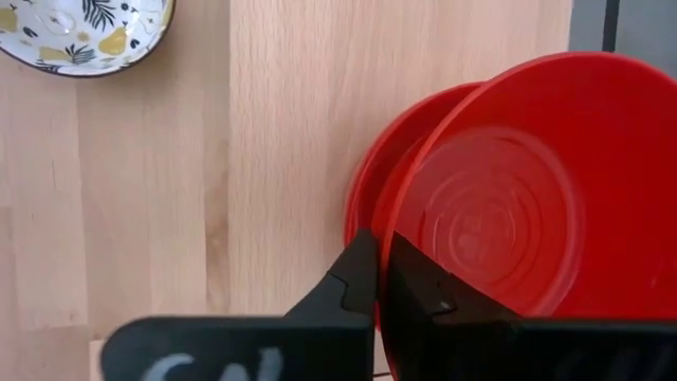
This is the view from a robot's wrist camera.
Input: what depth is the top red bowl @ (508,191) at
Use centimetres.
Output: 13.7
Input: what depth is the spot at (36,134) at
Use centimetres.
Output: 26.9
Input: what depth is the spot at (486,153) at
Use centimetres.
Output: 13.3
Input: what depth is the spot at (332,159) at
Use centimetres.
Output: 18.6
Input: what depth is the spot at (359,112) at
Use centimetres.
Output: 18.7
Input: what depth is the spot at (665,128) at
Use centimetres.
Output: 11.6
